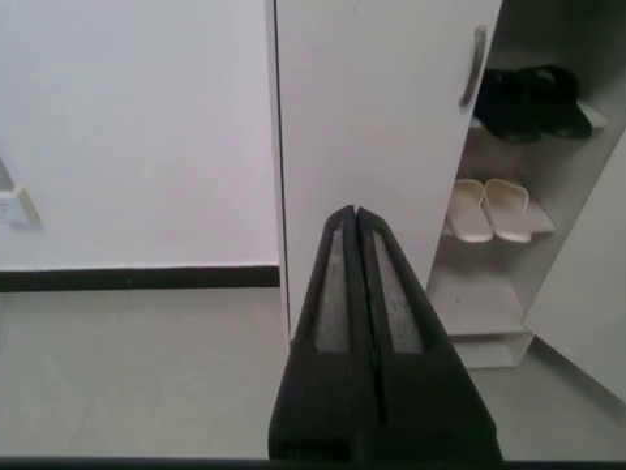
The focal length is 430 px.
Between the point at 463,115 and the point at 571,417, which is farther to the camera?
the point at 571,417

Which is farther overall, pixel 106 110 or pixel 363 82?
pixel 106 110

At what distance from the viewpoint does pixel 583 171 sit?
28.12 inches

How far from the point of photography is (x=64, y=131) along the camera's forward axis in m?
0.854

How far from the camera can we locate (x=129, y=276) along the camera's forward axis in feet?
3.619

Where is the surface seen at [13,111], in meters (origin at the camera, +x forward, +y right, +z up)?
(0.825, -0.570, 0.235)

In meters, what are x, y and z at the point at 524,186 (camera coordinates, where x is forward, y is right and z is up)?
(0.907, 0.454, 0.105)

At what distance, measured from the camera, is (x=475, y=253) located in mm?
1055

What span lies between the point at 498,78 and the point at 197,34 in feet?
1.693

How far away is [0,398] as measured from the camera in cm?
92.7

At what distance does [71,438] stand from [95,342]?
8.73 inches

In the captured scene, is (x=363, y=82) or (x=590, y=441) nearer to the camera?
(x=363, y=82)

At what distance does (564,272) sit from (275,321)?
64.6 centimetres

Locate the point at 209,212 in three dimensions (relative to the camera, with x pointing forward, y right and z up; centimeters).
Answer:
(99.8, -23.9, 5.3)

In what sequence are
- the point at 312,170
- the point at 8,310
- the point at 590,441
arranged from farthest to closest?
1. the point at 8,310
2. the point at 590,441
3. the point at 312,170

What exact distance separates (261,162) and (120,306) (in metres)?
0.541

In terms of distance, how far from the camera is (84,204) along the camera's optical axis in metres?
0.970

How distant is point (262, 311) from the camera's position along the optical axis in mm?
1095

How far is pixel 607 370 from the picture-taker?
0.767m

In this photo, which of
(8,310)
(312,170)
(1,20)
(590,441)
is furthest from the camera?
(8,310)

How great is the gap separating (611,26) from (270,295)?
887 mm

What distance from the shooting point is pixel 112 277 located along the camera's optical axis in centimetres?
110.4

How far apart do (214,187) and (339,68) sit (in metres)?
0.521
